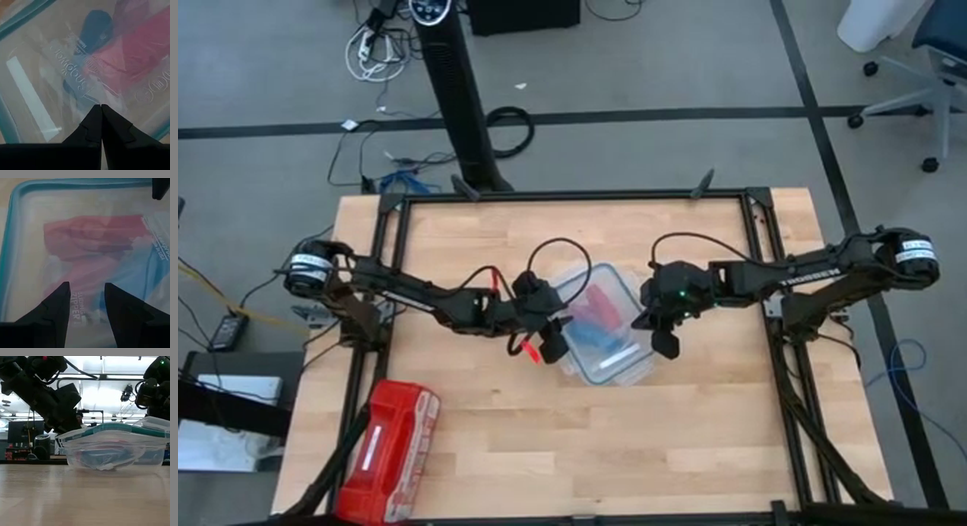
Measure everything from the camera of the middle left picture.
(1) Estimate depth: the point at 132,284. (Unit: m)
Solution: I'd say 0.172 meters.
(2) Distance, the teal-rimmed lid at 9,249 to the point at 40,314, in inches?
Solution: I get 6.0 inches.
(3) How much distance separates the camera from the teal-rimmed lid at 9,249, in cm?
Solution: That's 18.7 centimeters.
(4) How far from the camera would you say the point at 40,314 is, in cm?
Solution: It's about 6.2 centimeters away.
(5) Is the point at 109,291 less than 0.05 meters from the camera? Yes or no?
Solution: No
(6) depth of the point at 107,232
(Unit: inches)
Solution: It's about 8.2 inches away.
